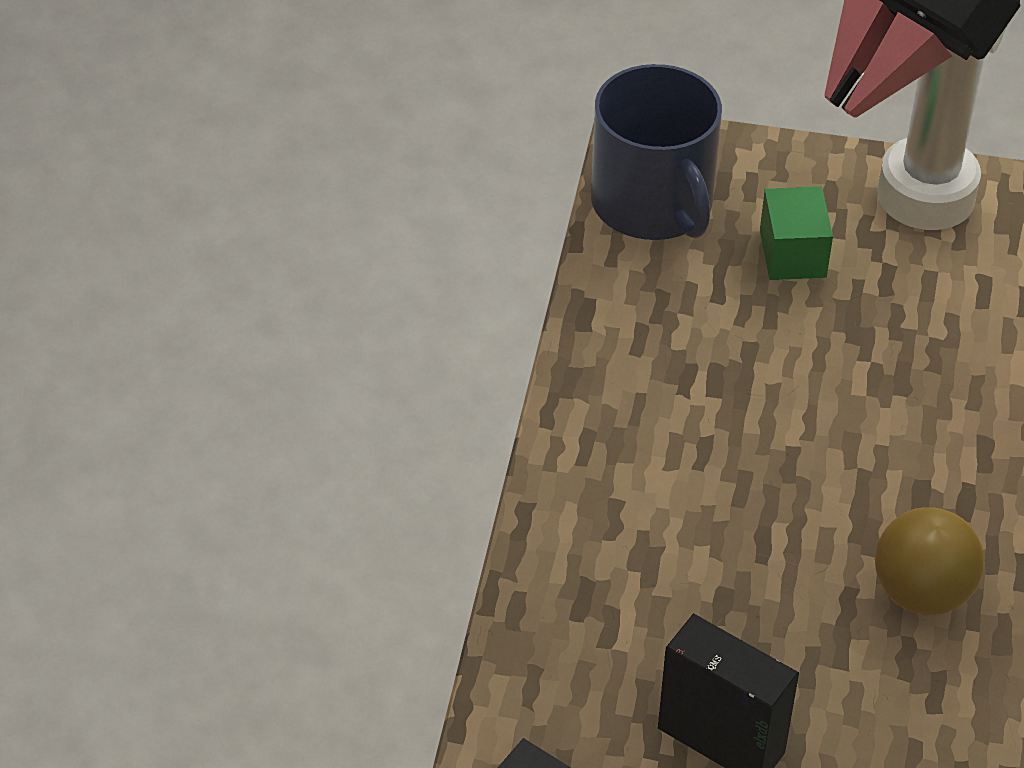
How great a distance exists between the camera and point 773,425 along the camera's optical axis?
1.574 meters

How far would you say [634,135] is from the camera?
1.726 m

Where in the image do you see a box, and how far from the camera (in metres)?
[726, 697], 1.346 metres

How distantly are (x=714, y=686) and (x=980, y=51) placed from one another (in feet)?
1.265

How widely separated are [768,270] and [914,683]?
13.91 inches

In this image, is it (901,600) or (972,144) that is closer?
(901,600)

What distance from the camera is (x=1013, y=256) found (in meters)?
1.680

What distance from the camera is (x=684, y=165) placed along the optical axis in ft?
5.346

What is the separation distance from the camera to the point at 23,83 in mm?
2912

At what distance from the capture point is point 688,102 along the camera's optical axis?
5.558 ft

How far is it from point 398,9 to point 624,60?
302 mm

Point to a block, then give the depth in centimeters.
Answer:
(796,233), 163.6 centimeters

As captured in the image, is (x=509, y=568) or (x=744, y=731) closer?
(x=744, y=731)

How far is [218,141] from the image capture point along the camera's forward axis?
2.845 metres

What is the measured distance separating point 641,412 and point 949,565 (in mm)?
253

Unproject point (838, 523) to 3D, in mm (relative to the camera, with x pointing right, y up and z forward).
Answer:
(211, -90, 1520)

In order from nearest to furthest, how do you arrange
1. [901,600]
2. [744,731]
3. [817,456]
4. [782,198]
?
[744,731]
[901,600]
[817,456]
[782,198]

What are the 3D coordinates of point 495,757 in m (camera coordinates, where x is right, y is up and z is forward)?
(-0.010, -0.222, 1.401)

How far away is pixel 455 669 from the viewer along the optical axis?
7.680ft
